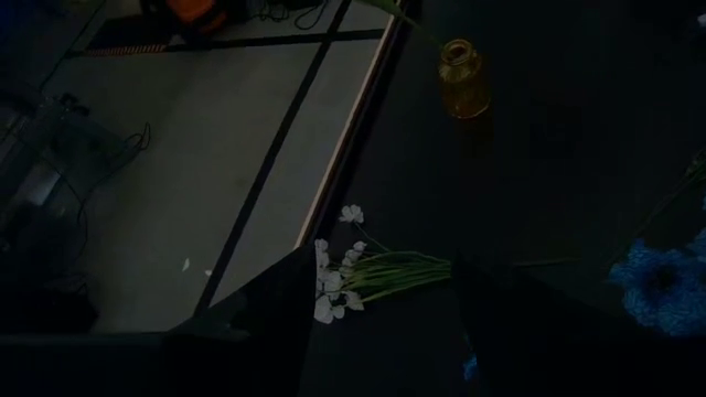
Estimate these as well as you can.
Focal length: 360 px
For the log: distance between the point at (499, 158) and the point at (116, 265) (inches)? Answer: Around 85.3 in.
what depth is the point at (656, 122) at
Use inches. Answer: Roughly 15.1 in.
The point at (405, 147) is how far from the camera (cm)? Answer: I'd estimate 50.6 cm.
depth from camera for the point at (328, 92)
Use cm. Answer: Looks like 187.0 cm.
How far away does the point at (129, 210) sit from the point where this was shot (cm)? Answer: I'd estimate 211.8 cm.
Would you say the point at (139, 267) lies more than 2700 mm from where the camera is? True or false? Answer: false
